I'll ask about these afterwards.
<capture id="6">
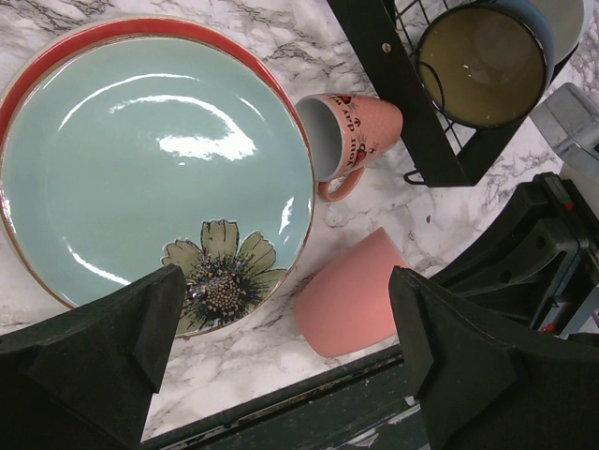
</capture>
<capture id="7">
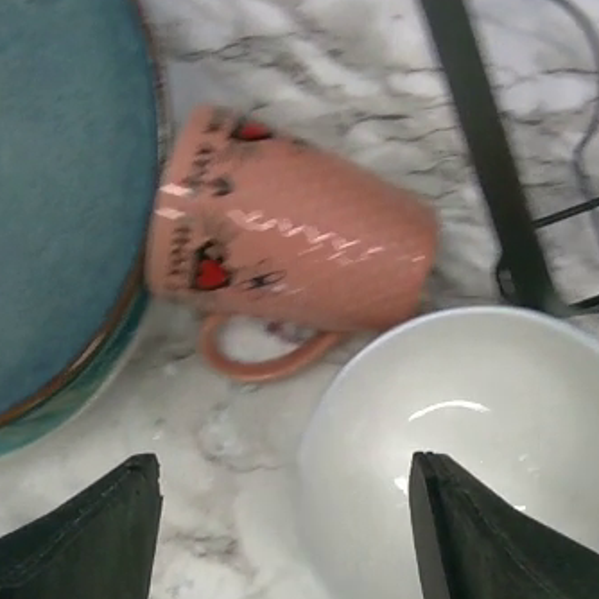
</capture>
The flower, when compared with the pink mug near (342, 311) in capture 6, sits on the left.
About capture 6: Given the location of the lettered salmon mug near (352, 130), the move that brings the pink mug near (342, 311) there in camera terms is 0.7 centimeters right, 13.8 centimeters up and 1.0 centimeters back.
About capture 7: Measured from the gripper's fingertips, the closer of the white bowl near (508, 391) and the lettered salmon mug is the lettered salmon mug.
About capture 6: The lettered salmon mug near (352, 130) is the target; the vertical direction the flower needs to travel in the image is up.
